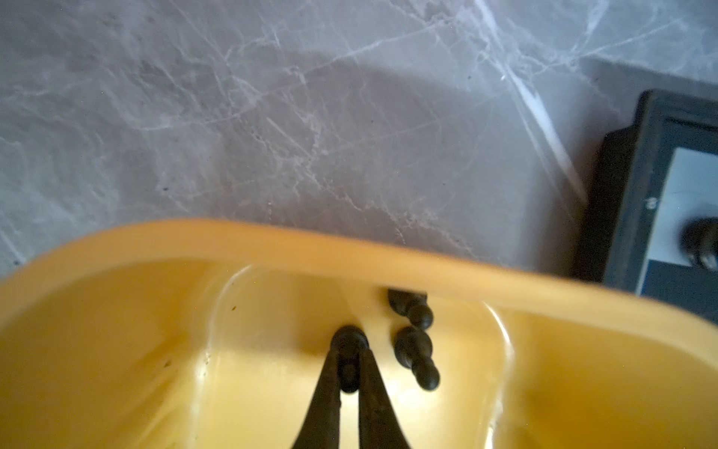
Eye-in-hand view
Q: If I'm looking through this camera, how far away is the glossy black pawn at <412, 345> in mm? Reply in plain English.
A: About 99 millimeters from the camera.
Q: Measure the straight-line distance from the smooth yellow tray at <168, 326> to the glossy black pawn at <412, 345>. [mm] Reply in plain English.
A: Somewhere around 90 millimeters.
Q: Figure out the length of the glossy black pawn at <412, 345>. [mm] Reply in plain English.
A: Looks like 22 millimeters.
